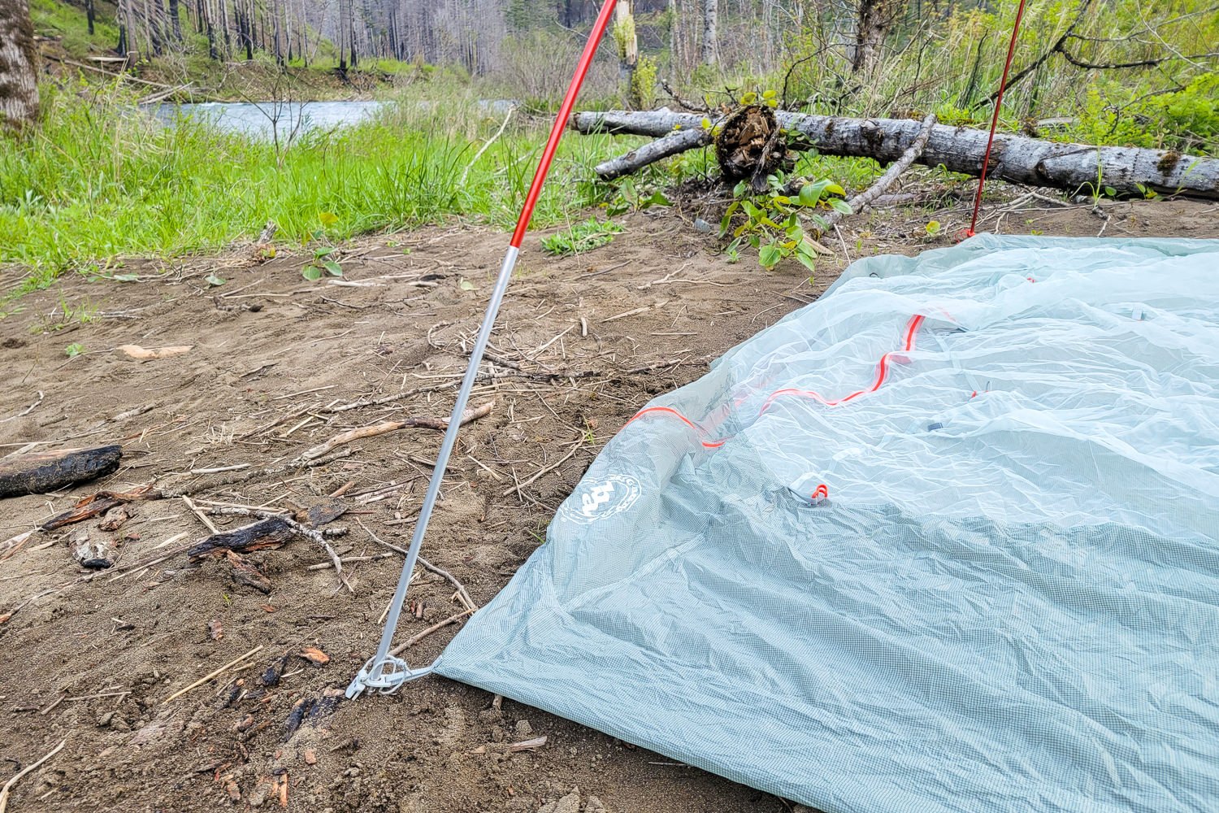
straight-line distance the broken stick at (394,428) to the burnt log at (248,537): 0.274m
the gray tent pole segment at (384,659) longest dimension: 0.410m
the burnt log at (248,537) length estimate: 0.120m
